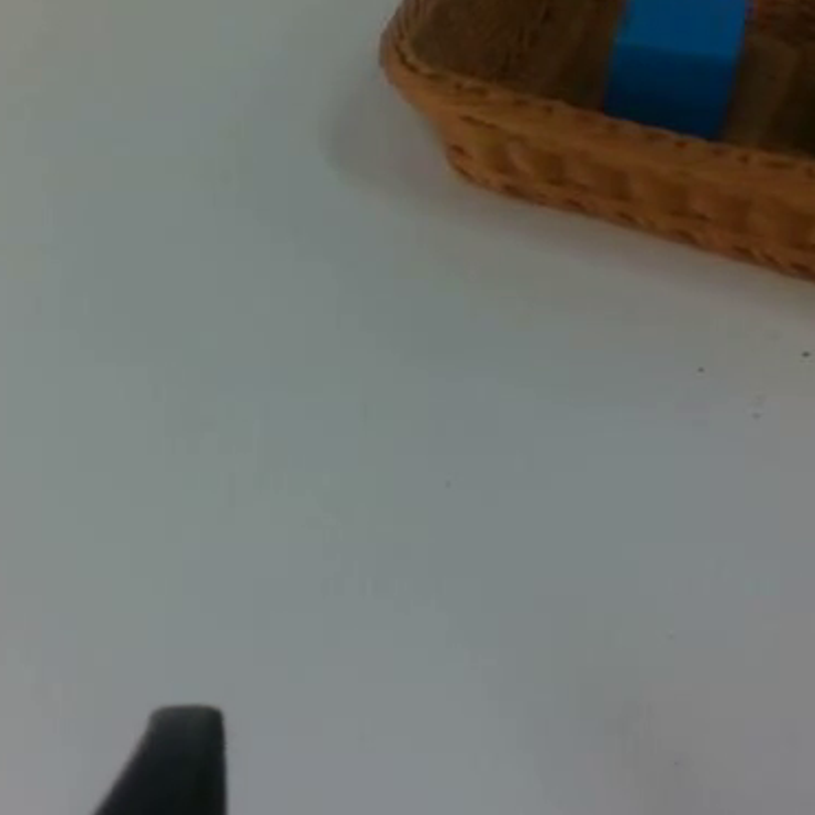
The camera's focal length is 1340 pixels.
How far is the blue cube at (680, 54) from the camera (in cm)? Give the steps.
Real size ≈ 4.9 cm
Opposite edges: (615, 40), (737, 67)
Apparent size = √((737 - 615)² + (67 - 40)²) = 125 px
Distance = focal length × real size / apparent size = 1340 × 4.9 / 125 = 52.5 cm
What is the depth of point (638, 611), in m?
0.450
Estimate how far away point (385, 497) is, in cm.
48.5
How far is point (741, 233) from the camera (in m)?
0.533
